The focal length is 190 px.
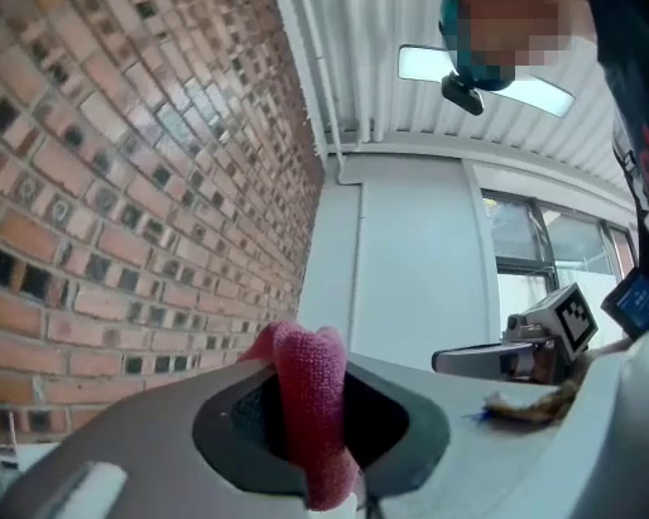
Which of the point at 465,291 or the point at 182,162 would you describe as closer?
the point at 182,162

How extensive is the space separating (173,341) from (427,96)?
2.174m

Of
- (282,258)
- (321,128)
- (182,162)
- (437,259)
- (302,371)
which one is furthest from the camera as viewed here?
(321,128)

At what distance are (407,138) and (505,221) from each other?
1.359m

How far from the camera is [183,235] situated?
0.438 meters

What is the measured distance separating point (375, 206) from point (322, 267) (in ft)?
2.136

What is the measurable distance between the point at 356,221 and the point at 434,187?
0.761m

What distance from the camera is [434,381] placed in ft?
0.216

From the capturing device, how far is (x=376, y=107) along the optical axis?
115.8 cm

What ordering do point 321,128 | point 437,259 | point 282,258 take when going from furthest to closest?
1. point 321,128
2. point 437,259
3. point 282,258

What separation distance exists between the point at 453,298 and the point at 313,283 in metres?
0.978

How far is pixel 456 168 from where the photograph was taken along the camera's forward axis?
4.755 feet

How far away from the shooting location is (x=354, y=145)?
1.503 meters

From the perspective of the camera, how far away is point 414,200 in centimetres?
141.8

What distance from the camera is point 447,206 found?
4.391ft

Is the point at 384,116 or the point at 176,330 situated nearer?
the point at 176,330

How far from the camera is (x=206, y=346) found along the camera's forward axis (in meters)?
0.526

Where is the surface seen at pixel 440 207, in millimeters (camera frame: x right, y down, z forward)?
(926, -416, 1348)

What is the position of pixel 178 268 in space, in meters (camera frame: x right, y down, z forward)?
(-0.382, 0.024, 0.432)

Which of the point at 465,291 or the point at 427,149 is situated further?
the point at 427,149

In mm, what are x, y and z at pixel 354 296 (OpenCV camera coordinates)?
(198, 247, 1250)

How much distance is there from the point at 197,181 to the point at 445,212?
158.2cm

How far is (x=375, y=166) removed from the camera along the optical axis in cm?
162.2
